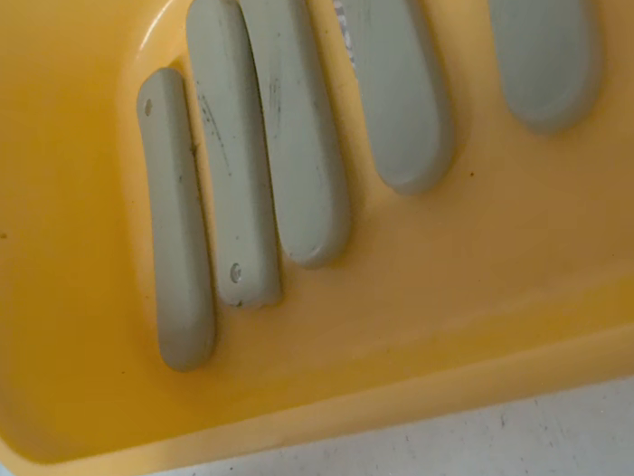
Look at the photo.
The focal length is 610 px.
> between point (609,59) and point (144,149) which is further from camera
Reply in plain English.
Looking at point (609,59) and point (144,149), the one further back is point (144,149).
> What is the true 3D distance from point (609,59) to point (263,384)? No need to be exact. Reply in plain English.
A string stretched from point (609,59) to point (263,384) would measure 12 cm.
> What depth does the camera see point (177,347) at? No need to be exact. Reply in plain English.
Relative to the camera, point (177,347) sits at a depth of 20 cm.
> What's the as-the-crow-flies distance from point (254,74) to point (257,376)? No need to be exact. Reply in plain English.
The distance from point (254,74) to point (257,376) is 9 cm.
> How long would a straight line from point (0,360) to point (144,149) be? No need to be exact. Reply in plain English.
Point (0,360) and point (144,149) sit about 8 cm from each other.
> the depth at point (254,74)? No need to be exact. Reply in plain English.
Point (254,74) has a depth from the camera of 20 cm.
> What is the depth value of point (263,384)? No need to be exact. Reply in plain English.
The depth of point (263,384) is 19 cm.
